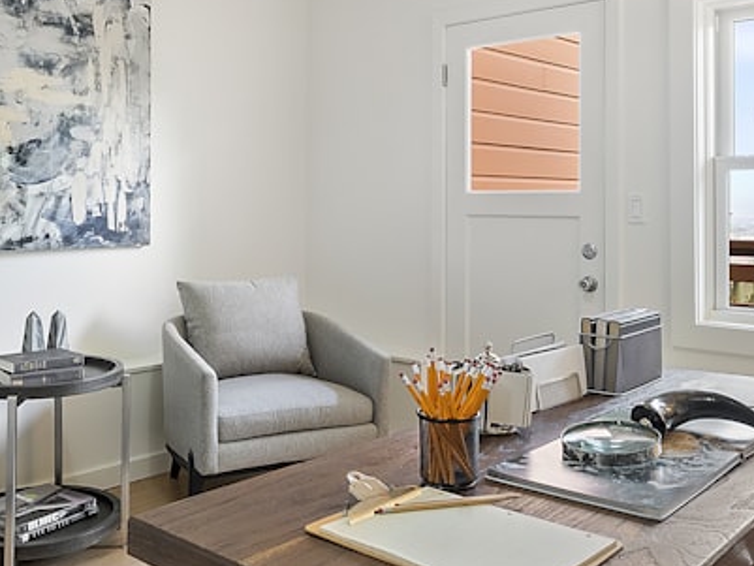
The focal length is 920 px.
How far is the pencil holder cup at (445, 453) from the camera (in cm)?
152.4
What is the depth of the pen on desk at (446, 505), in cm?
140.9
